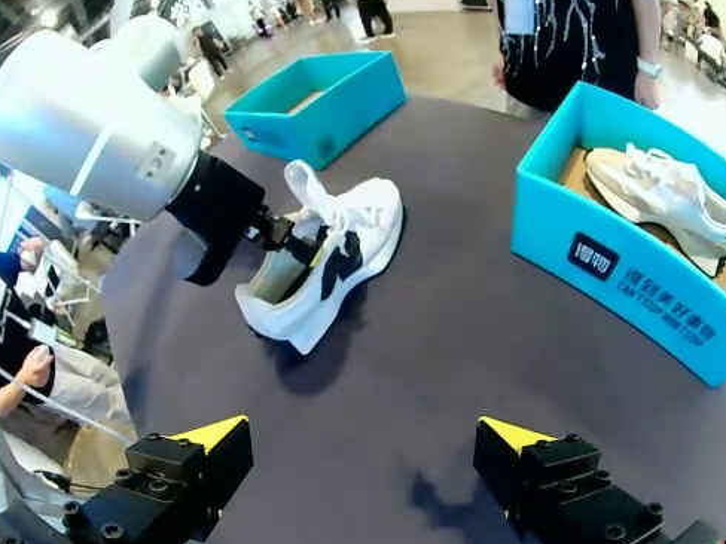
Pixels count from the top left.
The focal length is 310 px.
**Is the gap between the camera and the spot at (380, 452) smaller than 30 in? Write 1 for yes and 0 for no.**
1

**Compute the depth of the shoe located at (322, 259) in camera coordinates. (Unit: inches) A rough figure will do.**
15 in

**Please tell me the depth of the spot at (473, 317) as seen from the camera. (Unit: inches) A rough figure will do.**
14 in

